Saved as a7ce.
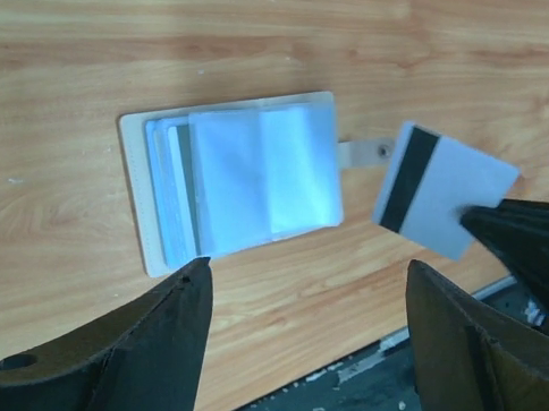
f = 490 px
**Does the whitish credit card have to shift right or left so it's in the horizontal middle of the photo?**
left

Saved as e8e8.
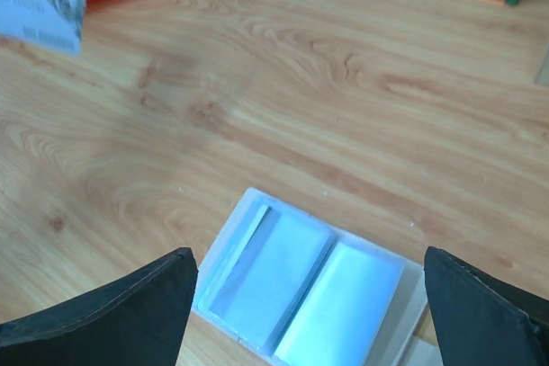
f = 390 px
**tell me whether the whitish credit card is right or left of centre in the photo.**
left

